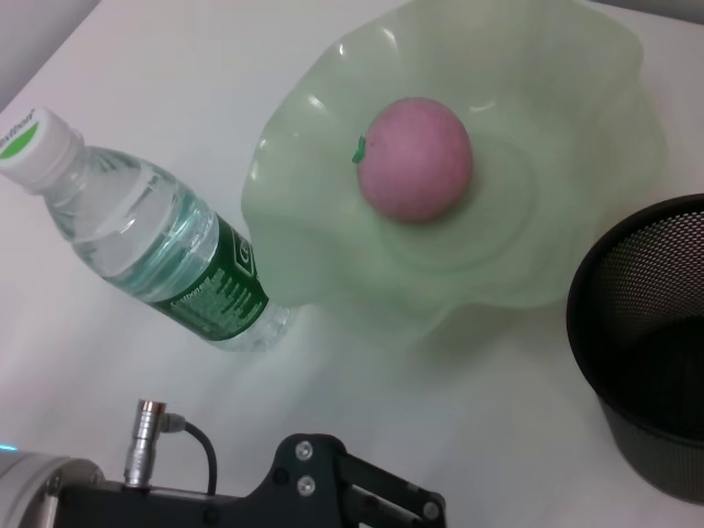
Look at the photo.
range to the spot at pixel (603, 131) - 0.328 metres
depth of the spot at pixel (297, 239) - 0.374 metres
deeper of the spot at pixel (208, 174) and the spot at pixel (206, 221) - the spot at pixel (208, 174)
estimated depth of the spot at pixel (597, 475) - 0.285 metres
